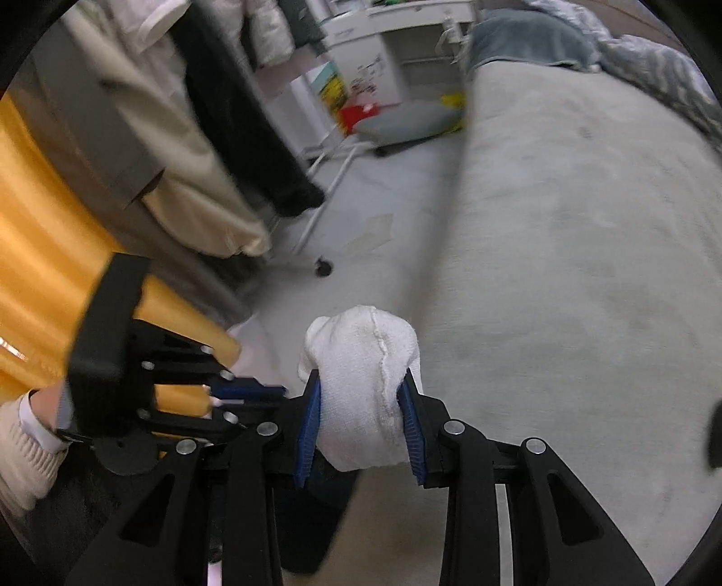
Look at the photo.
distance from camera to the surface at column 506, row 264: 0.17 m
3D distance between the surface at column 506, row 264 and the surface at column 335, row 110: 1.41 m
less depth (the surface at column 461, row 102 vs the surface at column 501, row 184): The surface at column 501, row 184
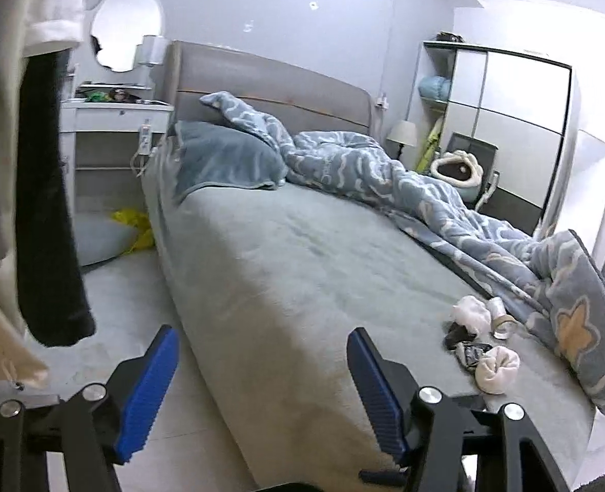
distance from camera to the surface at column 192, row 9: 1.40 m
3D distance between the surface at column 192, row 9 and the surface at column 387, row 133: 1.88 m
less depth (the surface at column 386, row 269 vs the surface at column 433, row 35): The surface at column 386, row 269
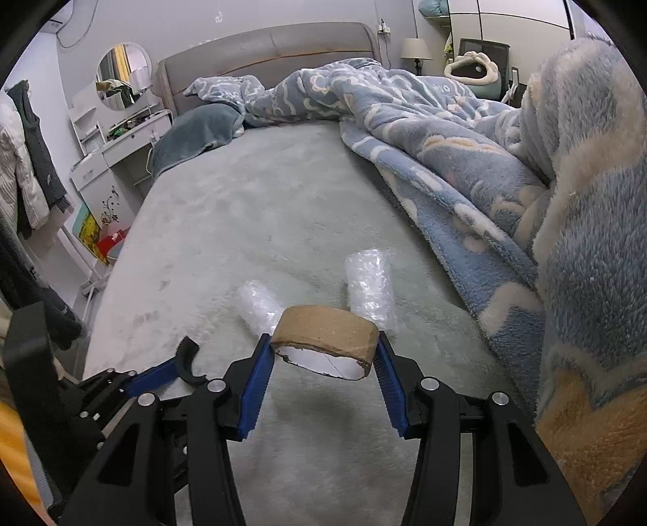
distance from camera to the surface at column 157, row 336: 0.21 m
3D distance between the surface at column 308, row 432 and the surface at column 324, row 327: 0.09 m
less depth (the surface at column 324, row 327 vs the surface at column 143, row 261): The surface at column 324, row 327
